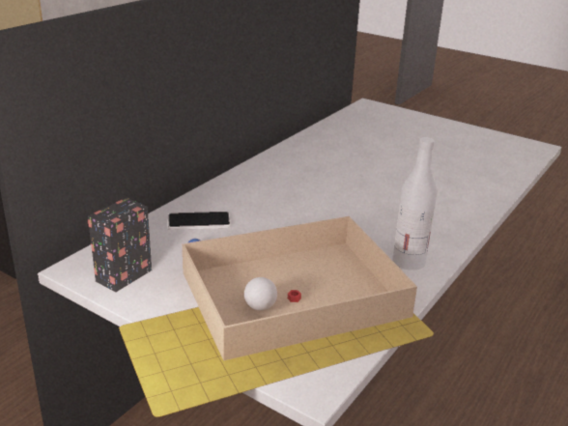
the ball at (261,294) camera depth (metres) = 1.34
closest between the box at (120,243) and the phone at (198,220) = box
greater camera distance (the bottle at (416,212), pixel (358,391)) = bottle at (416,212)
nearer item, pixel (7,55) vs pixel (293,255) = pixel (7,55)
3D dist the phone at (198,220) to the box at (120,243) (metres) = 0.32
est. distance the ball at (261,294) to the bottle at (416,212) (metres) = 0.39
pixel (335,192) z-depth (metres) = 1.86
